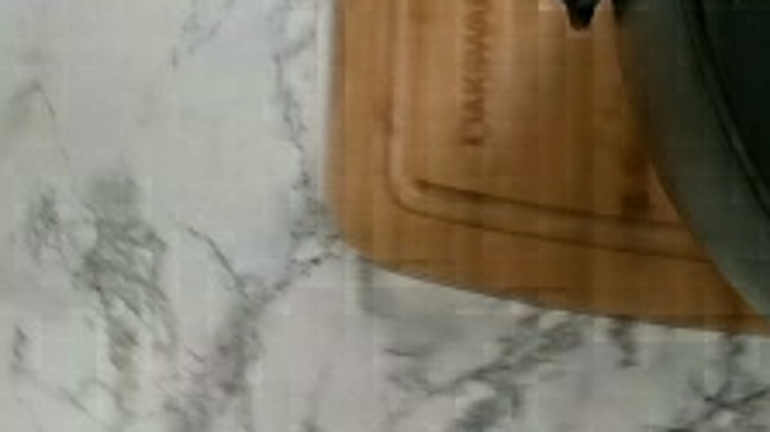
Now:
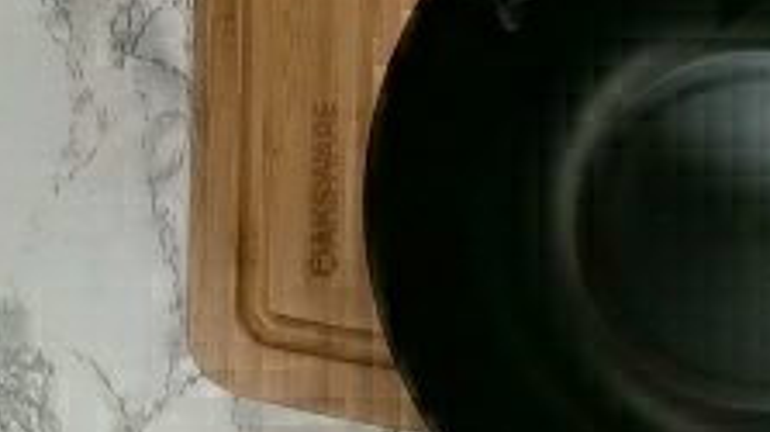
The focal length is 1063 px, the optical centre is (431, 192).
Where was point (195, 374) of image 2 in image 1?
[319, 255]
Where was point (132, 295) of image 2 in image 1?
[255, 172]
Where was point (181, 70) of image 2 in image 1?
out of view
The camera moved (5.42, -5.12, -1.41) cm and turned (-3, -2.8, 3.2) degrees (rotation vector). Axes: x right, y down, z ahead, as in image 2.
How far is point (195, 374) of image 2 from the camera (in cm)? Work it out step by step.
Match in image 1: (319, 255)
Lens distortion: small
Corrected for the turn = (319, 255) rotated by (3, 2.8, -3.2) degrees = (374, 204)
Disparity in x = 374 - 195 = 179 px
Pixels from centre = 374 - 431 = -57 px
Depth = (focal length * move right - pixels from centre * move ahead) / disparity = (1063 * 5.42 - (-57) * (-1.41)) / 179 = (5761.46 - 80.37) / 179 = 5681.09 / 179 = 31.7 cm
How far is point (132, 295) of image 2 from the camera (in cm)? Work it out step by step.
Match in image 1: (255, 172)
Lens distortion: small
Corrected for the turn = (255, 172) rotated by (3, 2.8, -3.2) degrees = (305, 125)
Disparity in x = 305 - 132 = 173 px
Pixels from centre = 305 - 431 = -126 px
Depth = (focal length * move right - pixels from centre * move ahead) / disparity = (1063 * 5.42 - (-126) * (-1.41)) / 173 = (5761.46 - 177.66) / 173 = 5583.8 / 173 = 32.3 cm
